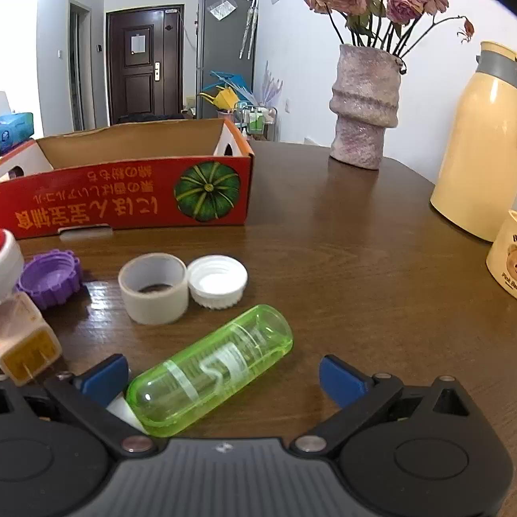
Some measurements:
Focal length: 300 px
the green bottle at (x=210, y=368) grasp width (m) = 0.032
